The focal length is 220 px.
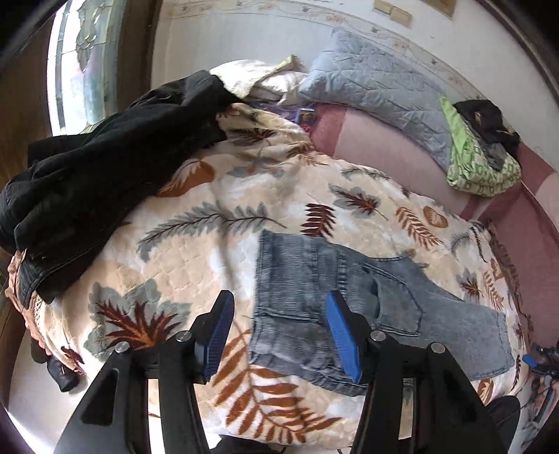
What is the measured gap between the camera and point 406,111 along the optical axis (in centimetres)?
51.4

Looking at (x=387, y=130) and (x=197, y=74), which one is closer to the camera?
(x=197, y=74)

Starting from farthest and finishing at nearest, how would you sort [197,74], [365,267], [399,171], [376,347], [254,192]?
[399,171], [197,74], [254,192], [365,267], [376,347]

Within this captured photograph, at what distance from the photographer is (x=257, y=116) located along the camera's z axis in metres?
0.600

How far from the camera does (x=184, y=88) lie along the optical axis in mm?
423

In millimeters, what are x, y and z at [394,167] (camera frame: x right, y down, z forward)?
(408, -256, 642)

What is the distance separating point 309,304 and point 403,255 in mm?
284

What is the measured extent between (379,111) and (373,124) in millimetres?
56

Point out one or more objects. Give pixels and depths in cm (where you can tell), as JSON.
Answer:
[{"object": "grey quilted pillow", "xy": [377, 94], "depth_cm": 51.0}, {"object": "black garment", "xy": [98, 175]}, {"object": "leaf-patterned blanket", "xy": [196, 244], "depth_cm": 28.2}]

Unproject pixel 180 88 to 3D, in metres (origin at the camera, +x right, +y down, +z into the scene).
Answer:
(-0.261, -0.406, 0.422)

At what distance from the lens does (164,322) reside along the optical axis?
0.658 ft

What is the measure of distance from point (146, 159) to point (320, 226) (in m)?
0.333

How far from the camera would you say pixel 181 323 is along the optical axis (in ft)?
0.676

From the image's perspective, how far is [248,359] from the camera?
20.0 cm

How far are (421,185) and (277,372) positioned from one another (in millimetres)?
784

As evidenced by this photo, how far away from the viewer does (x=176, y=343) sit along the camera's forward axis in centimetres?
6.6

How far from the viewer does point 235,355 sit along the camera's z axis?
19.9 cm

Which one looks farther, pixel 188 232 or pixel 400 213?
pixel 400 213
